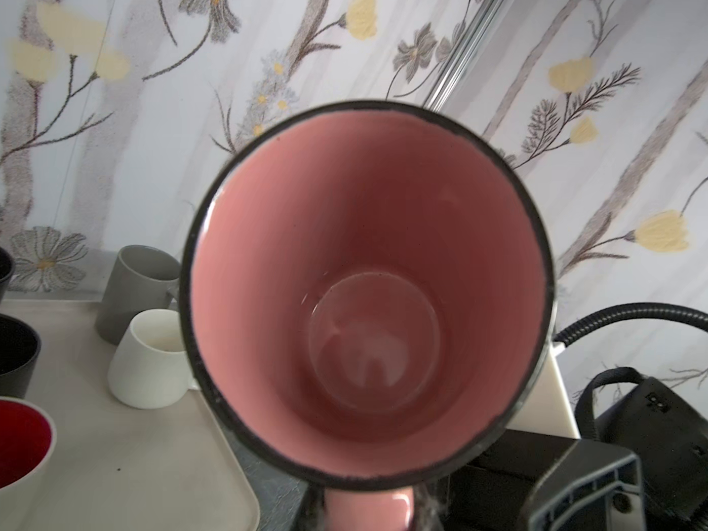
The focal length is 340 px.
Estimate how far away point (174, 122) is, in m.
0.50
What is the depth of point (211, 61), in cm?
49.1
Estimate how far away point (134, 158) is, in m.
0.49
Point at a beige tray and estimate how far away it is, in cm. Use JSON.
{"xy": [149, 506], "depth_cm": 34.6}
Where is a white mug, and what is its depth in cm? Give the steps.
Pixel: (149, 373)
Edges: (134, 316), (158, 407)
Apparent size = sqrt((158 - 134)**2 + (407 - 316)**2) = 94 px
True size ~ 11.0 cm
Depth = focal length * true size / apparent size = 340 * 11.0 / 94 = 39.8 cm
